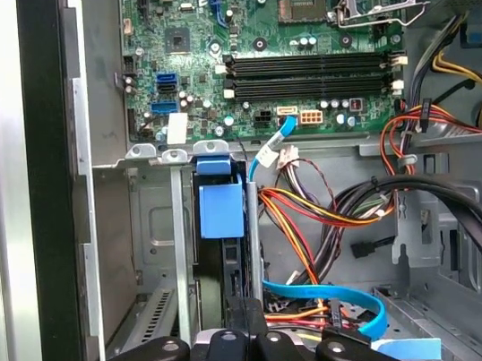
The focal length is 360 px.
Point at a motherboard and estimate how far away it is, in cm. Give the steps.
Pixel: (235, 43)
Endpoints: (123, 49), (400, 49)
Apparent span = 400 - 123 = 277 px
Physical span ≈ 24.4 cm
Depth = focal length * physical span / apparent span = 360 * 24.4 / 277 = 31.7 cm
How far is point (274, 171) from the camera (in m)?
0.324
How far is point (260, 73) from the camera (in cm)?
30.6
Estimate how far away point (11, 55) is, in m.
0.331
